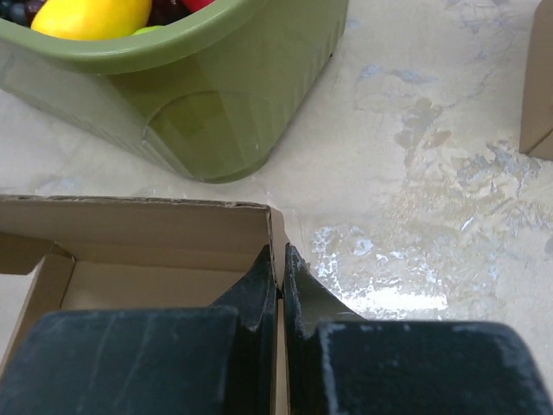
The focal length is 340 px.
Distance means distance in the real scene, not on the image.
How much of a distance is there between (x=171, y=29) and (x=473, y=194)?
24.9 centimetres

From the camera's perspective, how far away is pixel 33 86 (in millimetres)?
244

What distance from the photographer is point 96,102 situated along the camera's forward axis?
19.8 centimetres

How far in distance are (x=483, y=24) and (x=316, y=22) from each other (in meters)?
0.22

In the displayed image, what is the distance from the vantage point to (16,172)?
329mm

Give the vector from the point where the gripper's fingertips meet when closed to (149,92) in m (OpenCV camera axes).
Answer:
(-0.066, -0.078, 0.021)

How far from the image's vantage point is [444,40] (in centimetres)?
33.7

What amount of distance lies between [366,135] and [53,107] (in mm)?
276

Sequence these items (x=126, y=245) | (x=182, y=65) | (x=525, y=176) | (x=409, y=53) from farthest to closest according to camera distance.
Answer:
(x=409, y=53) > (x=525, y=176) > (x=126, y=245) > (x=182, y=65)

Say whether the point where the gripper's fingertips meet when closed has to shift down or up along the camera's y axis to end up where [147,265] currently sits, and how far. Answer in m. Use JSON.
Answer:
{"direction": "down", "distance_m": 0.024}

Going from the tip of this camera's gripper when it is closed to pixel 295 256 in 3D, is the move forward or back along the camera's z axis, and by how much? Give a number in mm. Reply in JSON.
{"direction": "back", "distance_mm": 20}

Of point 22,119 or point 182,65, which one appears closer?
point 182,65

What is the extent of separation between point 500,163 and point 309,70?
0.580 ft

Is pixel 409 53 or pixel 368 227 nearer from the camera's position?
pixel 368 227

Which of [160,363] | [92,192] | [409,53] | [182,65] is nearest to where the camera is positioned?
[160,363]

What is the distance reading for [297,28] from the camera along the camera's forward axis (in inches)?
8.17

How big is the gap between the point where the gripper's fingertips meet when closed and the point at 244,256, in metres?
0.08

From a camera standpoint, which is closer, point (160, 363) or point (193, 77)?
point (160, 363)

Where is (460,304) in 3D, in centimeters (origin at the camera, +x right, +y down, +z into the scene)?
(12.8, 6.6, 24.3)

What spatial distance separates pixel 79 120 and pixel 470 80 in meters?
0.35

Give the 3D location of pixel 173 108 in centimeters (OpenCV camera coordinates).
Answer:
(-6.0, -5.7, 18.5)

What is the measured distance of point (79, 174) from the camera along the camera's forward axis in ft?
1.05

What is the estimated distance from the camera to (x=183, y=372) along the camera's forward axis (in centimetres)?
3.0

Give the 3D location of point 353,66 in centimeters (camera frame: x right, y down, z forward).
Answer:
(7.0, -14.5, 33.6)

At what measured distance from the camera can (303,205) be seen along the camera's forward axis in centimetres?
28.5

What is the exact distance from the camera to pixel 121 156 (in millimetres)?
324

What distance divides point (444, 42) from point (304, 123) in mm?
166
